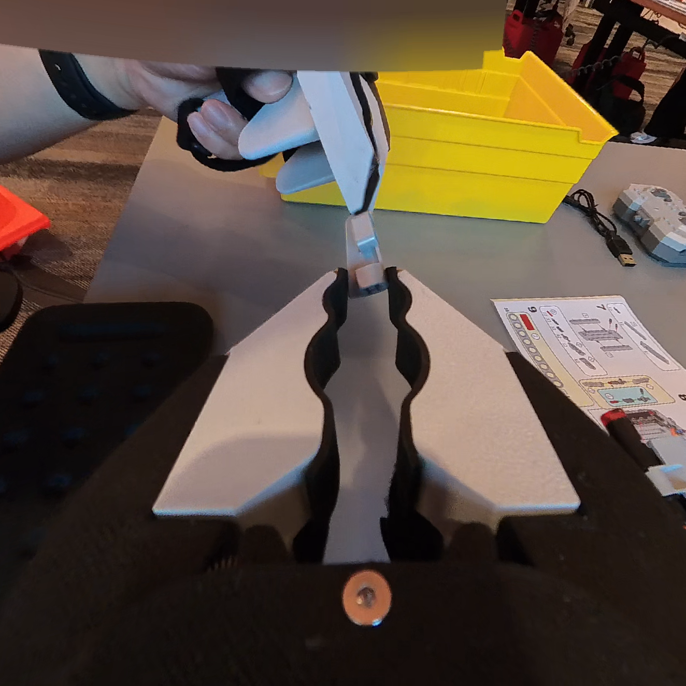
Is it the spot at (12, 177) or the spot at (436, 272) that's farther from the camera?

The spot at (12, 177).

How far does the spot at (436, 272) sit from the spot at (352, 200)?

About 7.7in.

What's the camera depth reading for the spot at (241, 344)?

About 3.9in.

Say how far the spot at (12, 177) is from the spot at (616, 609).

About 75.5in.

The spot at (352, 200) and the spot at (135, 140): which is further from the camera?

The spot at (135, 140).

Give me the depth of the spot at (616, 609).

About 2.1in.

